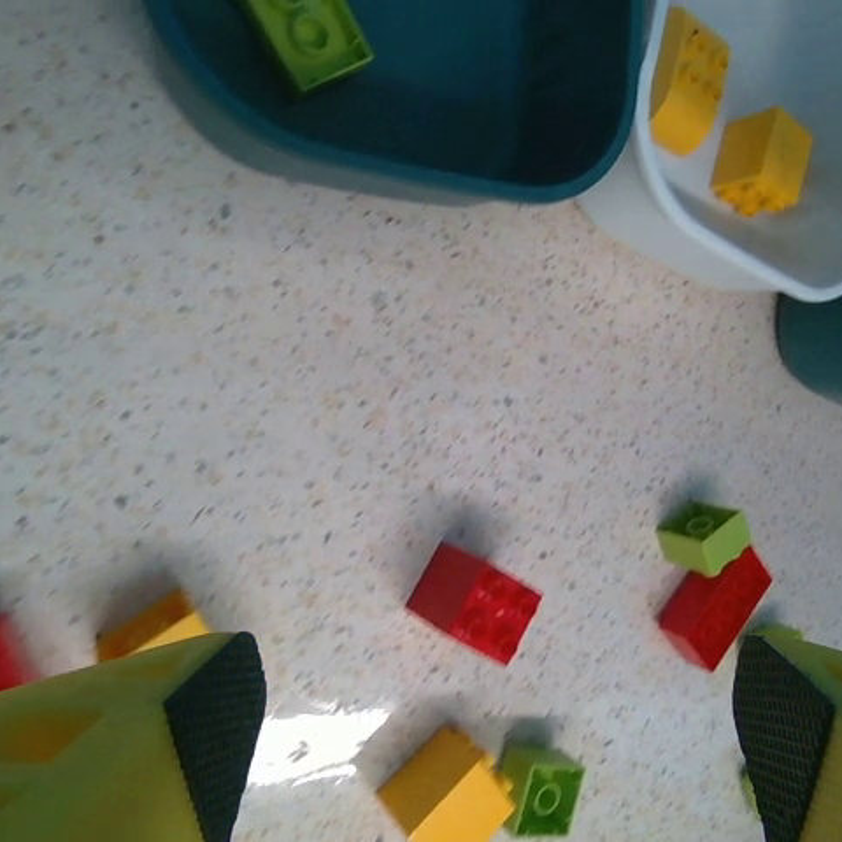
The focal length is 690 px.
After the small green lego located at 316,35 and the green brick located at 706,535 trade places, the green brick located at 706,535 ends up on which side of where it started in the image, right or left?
Left
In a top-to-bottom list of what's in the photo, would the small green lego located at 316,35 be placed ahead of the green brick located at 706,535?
Yes
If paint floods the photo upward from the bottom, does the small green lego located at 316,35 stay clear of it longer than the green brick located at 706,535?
Yes
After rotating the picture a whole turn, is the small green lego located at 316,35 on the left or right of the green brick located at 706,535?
Left
